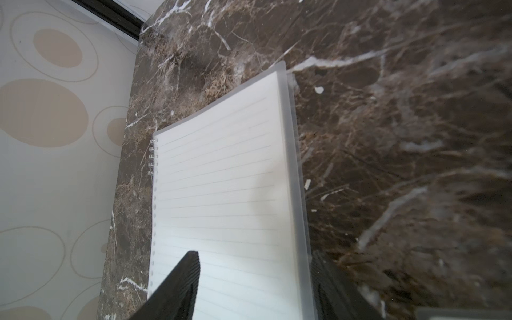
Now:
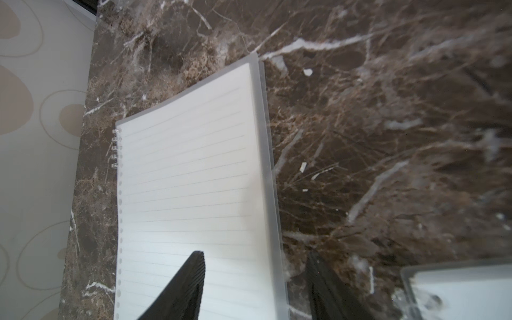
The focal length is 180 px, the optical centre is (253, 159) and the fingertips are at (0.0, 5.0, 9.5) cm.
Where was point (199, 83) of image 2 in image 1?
[223, 97]
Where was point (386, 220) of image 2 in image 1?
[400, 252]
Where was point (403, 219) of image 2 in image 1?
[421, 252]
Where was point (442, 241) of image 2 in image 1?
[468, 283]
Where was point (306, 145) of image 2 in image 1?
[315, 164]
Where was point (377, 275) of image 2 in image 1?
[390, 312]
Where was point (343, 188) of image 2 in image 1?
[353, 211]
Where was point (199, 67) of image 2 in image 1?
[218, 86]
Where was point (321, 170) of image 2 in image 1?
[330, 190]
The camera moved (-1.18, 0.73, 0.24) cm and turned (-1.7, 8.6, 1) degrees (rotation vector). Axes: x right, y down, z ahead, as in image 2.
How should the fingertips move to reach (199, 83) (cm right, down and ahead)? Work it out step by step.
In image 1: (223, 97)
Lens distortion: small
With the camera's turn undone = (223, 97) rotated by (1.7, -8.6, -1) degrees = (193, 89)
Disparity in x = 193 - 199 = -6 px, too small to triangulate
Depth ≈ 16.8 cm
Right of the camera ≈ -5.1 cm
Down from the camera ≈ -6.7 cm
Offset = (right, down, depth) - fingertips = (-5.1, -6.7, 16.8) - (0.0, 5.0, 9.5) = (-5.1, -11.7, 7.3) cm
Is that point where the fingertips would close? no
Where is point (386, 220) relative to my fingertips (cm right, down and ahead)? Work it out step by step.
In image 1: (400, 252)
Lens distortion: small
With the camera's turn undone = (400, 252) rotated by (1.7, -8.6, -1) degrees = (359, 234)
Disparity in x = 359 - 386 = -27 px
Pixels from centre = 359 - 253 = 106 px
Depth = (focal length × move right - pixels from centre × move ahead) / disparity = (180 × (-1.18) - 106 × 0.24) / (-27) = (-212.4 - 25.44) / (-27) = -237.84 / (-27) = 8.8 cm
Right of the camera ≈ 6.5 cm
Down from the camera ≈ 2.8 cm
Offset = (right, down, depth) - fingertips = (6.5, 2.8, 8.8) - (0.0, 5.0, 9.5) = (6.5, -2.2, -0.7) cm
Is that point where the fingertips would close? no
